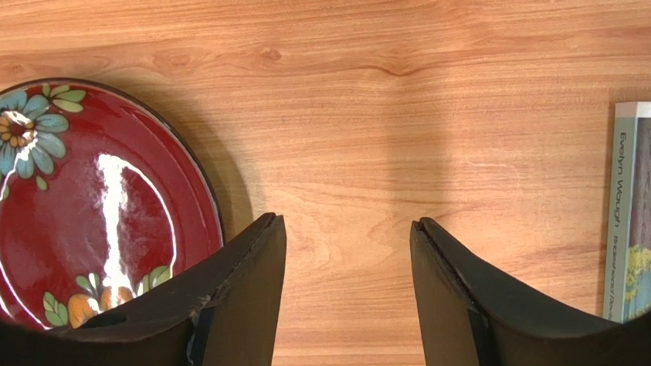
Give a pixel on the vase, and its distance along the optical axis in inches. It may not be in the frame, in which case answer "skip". skip
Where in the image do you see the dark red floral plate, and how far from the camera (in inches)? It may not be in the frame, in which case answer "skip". (67,197), 9.7 inches
